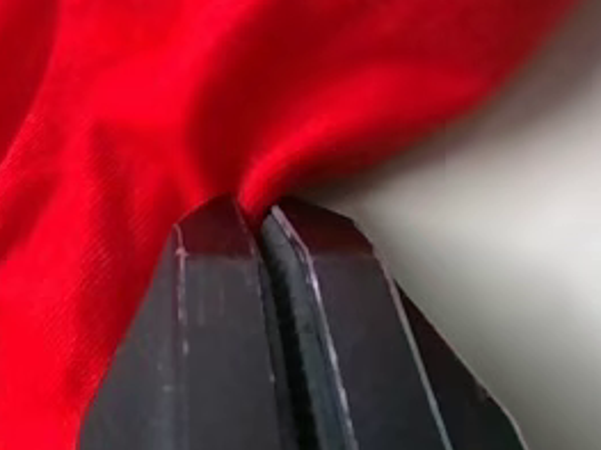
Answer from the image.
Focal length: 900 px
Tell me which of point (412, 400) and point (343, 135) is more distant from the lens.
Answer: Point (343, 135)
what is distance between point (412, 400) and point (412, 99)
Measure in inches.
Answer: About 1.5 in
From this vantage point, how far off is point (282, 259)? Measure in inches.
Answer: About 3.2 in
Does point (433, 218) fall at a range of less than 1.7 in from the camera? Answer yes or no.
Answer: No
